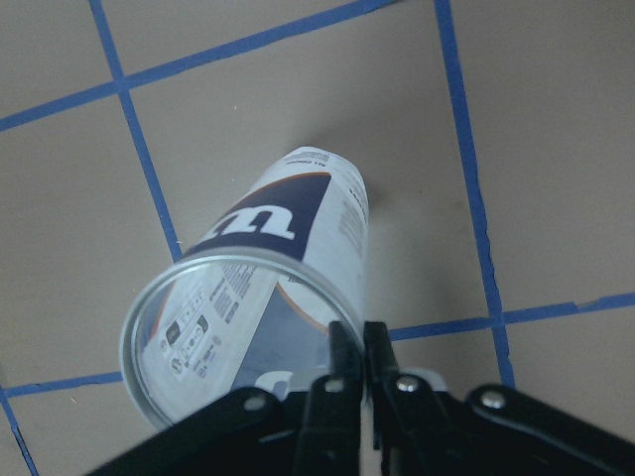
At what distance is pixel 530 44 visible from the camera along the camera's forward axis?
318 mm

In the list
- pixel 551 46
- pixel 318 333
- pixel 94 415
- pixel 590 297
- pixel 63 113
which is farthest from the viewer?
pixel 94 415

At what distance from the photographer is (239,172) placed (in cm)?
38.1

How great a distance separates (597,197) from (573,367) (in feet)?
0.453

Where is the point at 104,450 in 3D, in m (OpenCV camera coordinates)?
(-0.234, 0.227, 0.489)

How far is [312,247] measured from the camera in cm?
13.9

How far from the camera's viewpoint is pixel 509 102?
330mm

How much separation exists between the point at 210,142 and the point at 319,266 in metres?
0.274

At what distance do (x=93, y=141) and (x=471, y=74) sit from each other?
312 millimetres

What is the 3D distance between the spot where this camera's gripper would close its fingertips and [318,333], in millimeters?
27

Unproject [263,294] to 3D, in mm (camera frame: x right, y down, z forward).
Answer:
(-27, 25, 202)

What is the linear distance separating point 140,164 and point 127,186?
0.025 meters

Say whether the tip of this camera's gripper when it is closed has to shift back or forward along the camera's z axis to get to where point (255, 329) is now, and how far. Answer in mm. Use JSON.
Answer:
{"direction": "forward", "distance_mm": 29}

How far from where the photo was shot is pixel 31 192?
0.423 meters

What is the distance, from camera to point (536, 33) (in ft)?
1.036

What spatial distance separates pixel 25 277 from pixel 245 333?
1.215 ft

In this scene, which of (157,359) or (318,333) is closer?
(157,359)

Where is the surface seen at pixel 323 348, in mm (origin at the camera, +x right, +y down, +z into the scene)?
(-1, 43, 176)

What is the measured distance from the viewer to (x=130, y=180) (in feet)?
1.317

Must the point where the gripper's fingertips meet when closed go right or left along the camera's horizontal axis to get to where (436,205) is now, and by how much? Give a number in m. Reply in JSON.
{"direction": "right", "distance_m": 0.074}

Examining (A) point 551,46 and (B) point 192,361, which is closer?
(B) point 192,361

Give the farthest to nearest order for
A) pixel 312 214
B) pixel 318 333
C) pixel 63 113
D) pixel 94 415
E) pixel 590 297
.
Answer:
pixel 94 415, pixel 63 113, pixel 590 297, pixel 318 333, pixel 312 214

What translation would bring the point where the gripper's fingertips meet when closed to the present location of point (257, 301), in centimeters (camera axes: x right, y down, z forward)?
(-4.1, -1.1, 3.9)

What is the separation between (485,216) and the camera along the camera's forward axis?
0.354 metres

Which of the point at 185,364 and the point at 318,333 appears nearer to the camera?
the point at 185,364

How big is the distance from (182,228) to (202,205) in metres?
0.030

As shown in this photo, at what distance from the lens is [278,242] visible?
0.133 meters
